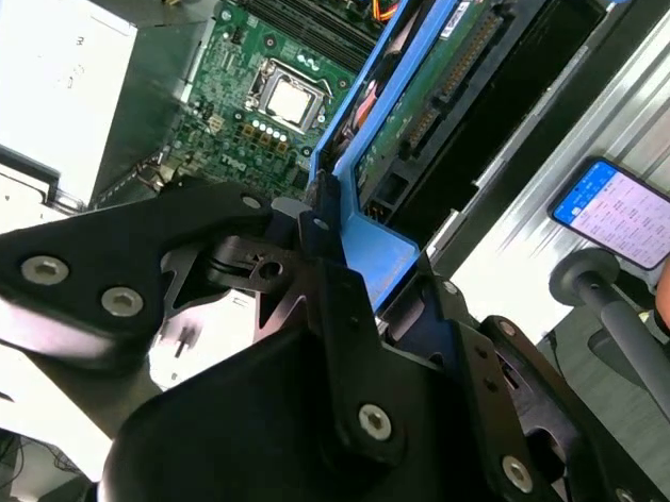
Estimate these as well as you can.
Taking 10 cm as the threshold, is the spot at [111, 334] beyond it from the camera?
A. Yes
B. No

B. No

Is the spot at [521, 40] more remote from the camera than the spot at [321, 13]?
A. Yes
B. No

B. No

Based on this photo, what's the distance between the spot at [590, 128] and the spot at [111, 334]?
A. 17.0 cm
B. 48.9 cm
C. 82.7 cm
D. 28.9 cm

B. 48.9 cm

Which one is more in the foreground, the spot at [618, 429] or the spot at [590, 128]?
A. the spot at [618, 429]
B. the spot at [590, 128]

B. the spot at [590, 128]

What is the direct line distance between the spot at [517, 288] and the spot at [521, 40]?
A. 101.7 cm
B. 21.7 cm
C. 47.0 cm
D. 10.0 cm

C. 47.0 cm

